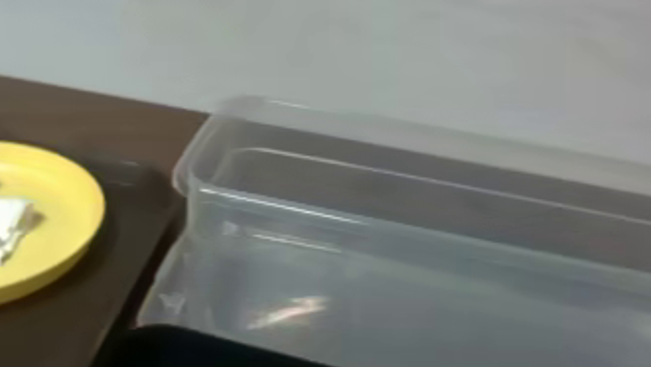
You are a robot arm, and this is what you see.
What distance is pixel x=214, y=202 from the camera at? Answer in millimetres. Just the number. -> 301
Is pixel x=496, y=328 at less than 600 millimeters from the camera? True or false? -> true
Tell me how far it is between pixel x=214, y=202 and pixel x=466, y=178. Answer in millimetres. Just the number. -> 175
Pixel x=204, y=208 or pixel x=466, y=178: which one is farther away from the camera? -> pixel x=466, y=178
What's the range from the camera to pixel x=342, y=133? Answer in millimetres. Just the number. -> 398
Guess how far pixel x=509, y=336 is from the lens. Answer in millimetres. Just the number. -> 389
